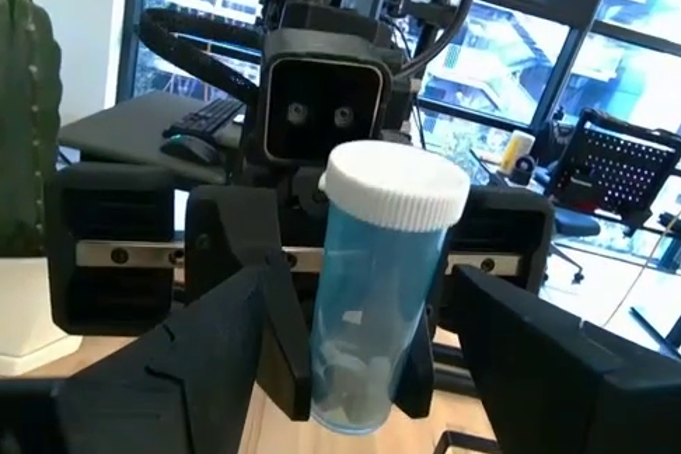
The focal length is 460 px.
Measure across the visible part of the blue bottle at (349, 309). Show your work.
Physical size ~ 6.6 cm
Opposite edges: (312, 414), (409, 147)
Size in pixels = sqrt((409 - 312)**2 + (414 - 147)**2) = 284 px
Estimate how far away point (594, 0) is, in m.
3.253
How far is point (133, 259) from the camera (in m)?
0.155
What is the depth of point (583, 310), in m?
2.759
